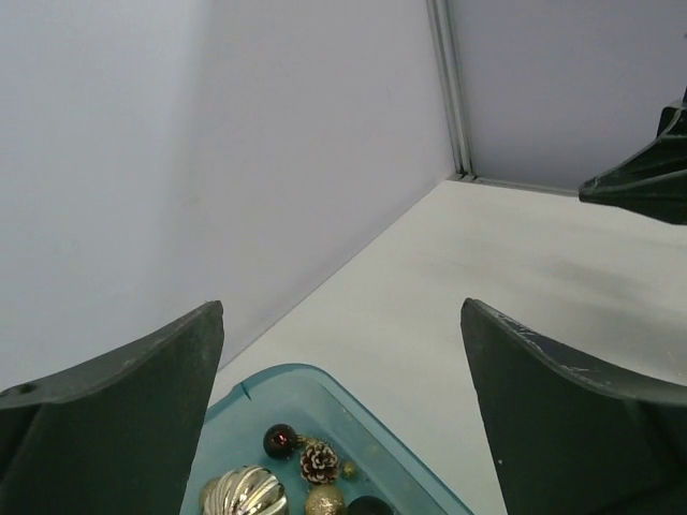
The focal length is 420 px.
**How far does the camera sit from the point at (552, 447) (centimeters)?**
around 8.6 cm

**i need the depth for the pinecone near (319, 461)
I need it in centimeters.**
around 40.9 cm

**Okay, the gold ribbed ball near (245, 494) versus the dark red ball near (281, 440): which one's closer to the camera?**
the gold ribbed ball

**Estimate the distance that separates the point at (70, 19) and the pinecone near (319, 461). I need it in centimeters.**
around 50.0 cm

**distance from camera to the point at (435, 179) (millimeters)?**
around 862 mm

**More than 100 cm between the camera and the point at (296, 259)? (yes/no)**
no

